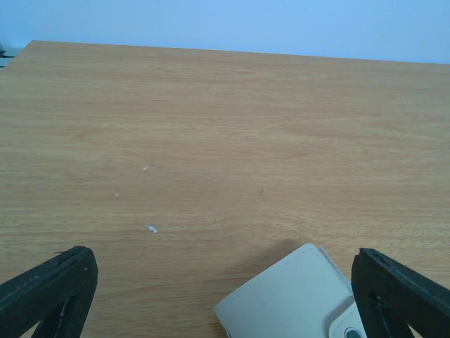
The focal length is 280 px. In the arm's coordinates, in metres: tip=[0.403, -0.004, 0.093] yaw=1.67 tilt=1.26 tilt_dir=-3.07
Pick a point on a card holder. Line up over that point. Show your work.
Card holder: pixel (296, 299)
Where the gripper would land: (210, 335)
Gap right in the picture ~ 0.047 m
Gap up in the picture ~ 0.014 m
Picture right, in the arm's axes = (cos(yaw), sin(yaw)) = (cos(1.67), sin(1.67)) = (-0.099, 0.995)
Picture up, in the arm's axes = (-sin(yaw), cos(yaw)) = (-0.995, -0.099)
Move = gap right * picture right + gap up * picture up = 0.047 * (-0.099, 0.995) + 0.014 * (-0.995, -0.099) = (-0.019, 0.045) m
Goal = tip + move = (0.403, -0.004) + (-0.019, 0.045) = (0.384, 0.041) m
Distance to move = sqrt((-0.019)**2 + 0.045**2) = 0.049 m
Lined up already (within 0.02 m)? 0.049 >= 0.02, so no
